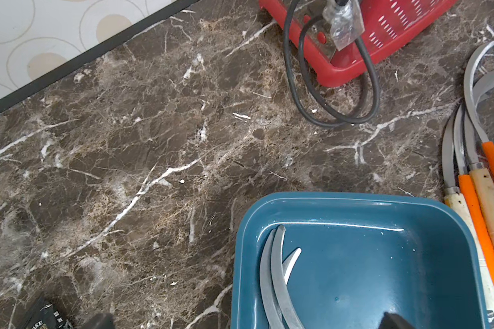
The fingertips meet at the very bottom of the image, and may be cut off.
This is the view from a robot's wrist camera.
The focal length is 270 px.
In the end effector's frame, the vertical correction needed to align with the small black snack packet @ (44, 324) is 0.187m down.
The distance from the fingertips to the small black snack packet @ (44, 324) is 0.324m.
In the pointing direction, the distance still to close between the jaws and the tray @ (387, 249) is 0.200m.
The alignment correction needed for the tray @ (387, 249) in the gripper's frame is 0.178m to the right and 0.144m down.
